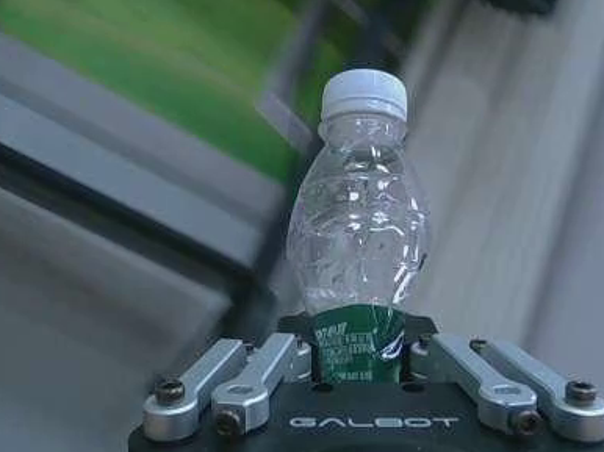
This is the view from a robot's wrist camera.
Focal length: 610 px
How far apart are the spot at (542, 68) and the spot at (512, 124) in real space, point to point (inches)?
4.2

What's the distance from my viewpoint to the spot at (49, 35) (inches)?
36.2

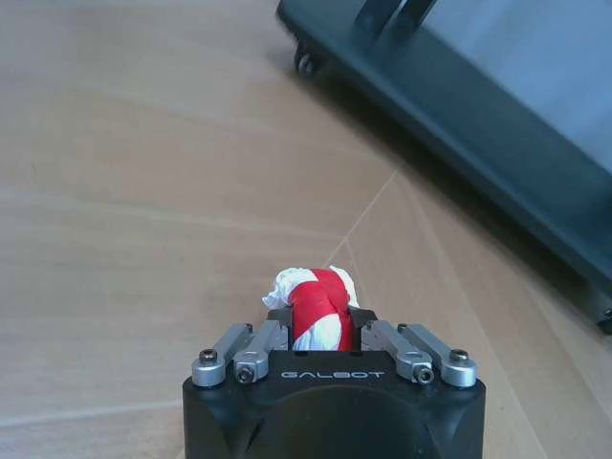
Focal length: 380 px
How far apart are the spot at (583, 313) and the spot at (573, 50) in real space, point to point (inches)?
19.9

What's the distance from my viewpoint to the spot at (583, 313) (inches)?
19.8

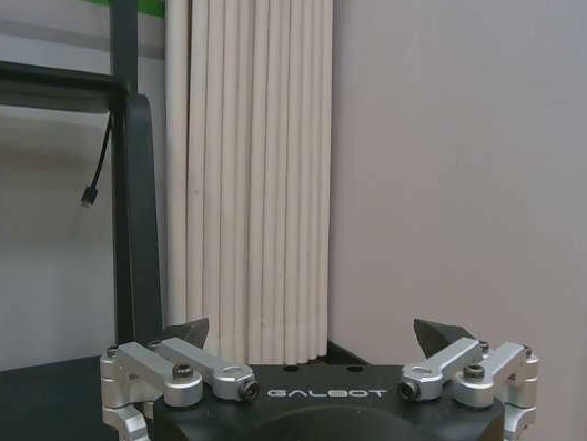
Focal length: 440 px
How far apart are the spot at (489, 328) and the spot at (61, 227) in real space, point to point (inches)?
31.6

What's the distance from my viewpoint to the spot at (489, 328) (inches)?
27.7

